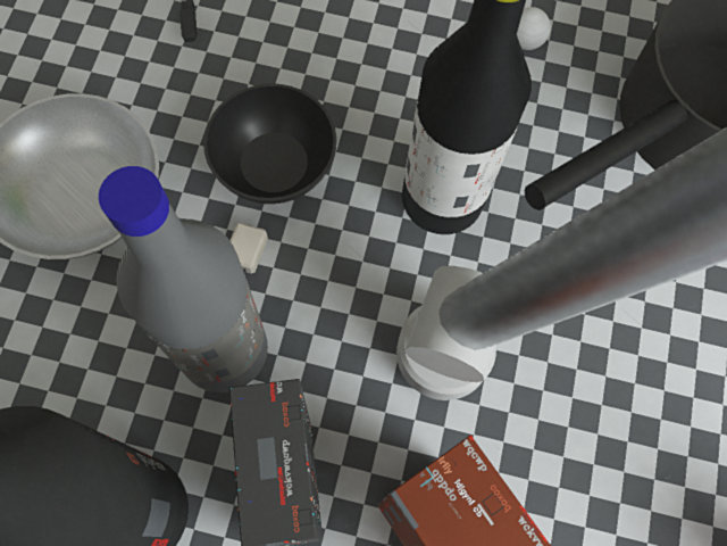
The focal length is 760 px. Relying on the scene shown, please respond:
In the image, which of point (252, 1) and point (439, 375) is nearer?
point (439, 375)

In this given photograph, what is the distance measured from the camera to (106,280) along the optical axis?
2.174 feet

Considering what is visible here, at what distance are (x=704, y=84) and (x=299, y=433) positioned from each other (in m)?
0.548

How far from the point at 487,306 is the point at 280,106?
0.333 meters

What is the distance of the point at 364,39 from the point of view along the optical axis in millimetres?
754

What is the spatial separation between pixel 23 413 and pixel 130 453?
104 mm

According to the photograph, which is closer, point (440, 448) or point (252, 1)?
point (440, 448)

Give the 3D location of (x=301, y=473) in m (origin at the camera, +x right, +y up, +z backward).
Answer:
(-0.036, -0.117, -0.445)

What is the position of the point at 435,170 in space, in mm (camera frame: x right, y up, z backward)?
(55, 79, -581)

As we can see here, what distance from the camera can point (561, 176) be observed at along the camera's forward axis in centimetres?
57.3

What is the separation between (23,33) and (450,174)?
0.462m

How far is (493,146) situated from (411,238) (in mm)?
163

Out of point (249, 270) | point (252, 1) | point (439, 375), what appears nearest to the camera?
point (439, 375)

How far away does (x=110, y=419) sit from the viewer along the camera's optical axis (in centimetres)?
62.3

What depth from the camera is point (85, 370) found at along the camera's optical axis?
0.636 meters

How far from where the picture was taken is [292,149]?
0.706 m

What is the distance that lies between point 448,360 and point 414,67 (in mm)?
337

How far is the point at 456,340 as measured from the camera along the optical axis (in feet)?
1.719

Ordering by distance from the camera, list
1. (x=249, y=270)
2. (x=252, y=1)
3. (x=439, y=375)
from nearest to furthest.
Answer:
1. (x=439, y=375)
2. (x=249, y=270)
3. (x=252, y=1)

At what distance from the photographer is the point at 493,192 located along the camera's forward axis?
70.1 cm

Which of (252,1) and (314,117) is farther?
(252,1)

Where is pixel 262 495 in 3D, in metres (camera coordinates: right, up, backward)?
(-0.058, -0.129, -0.440)

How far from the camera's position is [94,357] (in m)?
0.640
